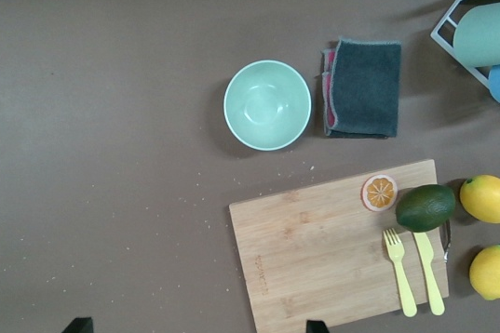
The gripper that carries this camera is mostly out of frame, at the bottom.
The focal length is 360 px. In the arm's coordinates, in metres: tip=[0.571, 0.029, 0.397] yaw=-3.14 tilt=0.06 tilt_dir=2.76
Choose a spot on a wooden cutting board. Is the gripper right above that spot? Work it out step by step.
Wooden cutting board: at (316, 263)
Going straight down, the gripper lands at: (203, 201)
Gap right in the image ≈ 0.178 m
Gap up in the image ≈ -0.102 m
Image right, in the arm's axes = (cos(yaw), sin(yaw)) = (cos(-3.14), sin(-3.14)) = (-1.000, -0.002)
Image up, in the arm's axes = (-sin(yaw), cos(yaw)) = (0.002, -1.000)
Move = gap right × image right + gap up × image up = 0.178 × (-1.000, -0.002) + (-0.102) × (0.002, -1.000) = (-0.178, 0.102) m
Target = tip + move = (0.571, 0.029) + (-0.178, 0.102) = (0.393, 0.131) m
Length of the move = √((-0.178)² + 0.102²) = 0.205 m
Lined up (within 0.02 m)? 0.205 ≥ 0.02, so no
